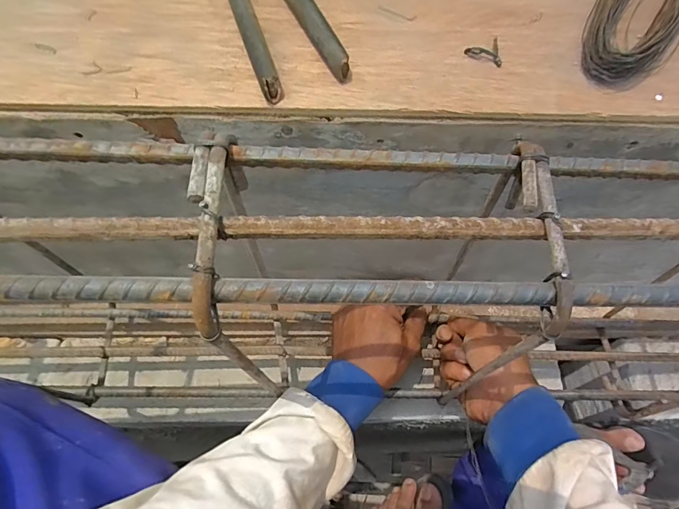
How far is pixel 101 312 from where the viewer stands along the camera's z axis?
1.559ft

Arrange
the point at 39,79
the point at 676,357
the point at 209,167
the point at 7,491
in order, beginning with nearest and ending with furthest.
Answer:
the point at 209,167 → the point at 7,491 → the point at 39,79 → the point at 676,357

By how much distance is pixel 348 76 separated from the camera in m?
0.29

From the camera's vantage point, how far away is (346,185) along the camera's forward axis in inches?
13.58

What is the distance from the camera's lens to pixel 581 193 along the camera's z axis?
1.129 feet

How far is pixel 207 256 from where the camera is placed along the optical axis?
0.20 m

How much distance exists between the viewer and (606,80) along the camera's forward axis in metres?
0.28

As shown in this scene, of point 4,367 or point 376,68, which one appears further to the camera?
point 4,367

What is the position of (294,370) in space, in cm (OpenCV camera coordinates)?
(-5.3, 14.0, 50.2)

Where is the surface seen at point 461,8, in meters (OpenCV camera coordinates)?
(0.093, -0.184, 0.320)

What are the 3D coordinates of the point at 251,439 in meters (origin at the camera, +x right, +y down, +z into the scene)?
(-0.069, 0.147, 0.332)

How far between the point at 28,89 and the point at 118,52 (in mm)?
59

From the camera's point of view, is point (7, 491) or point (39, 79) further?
point (39, 79)

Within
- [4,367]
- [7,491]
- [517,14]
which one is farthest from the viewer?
[4,367]

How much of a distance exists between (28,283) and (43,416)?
15.6 centimetres

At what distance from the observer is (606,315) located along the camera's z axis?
485 mm

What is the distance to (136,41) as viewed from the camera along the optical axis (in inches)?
12.06

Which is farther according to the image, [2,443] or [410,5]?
[410,5]

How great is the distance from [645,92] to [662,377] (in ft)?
1.27

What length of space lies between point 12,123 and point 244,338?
29.5 centimetres

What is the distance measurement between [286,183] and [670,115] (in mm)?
275

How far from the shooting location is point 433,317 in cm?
47.9

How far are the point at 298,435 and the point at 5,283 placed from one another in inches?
8.93
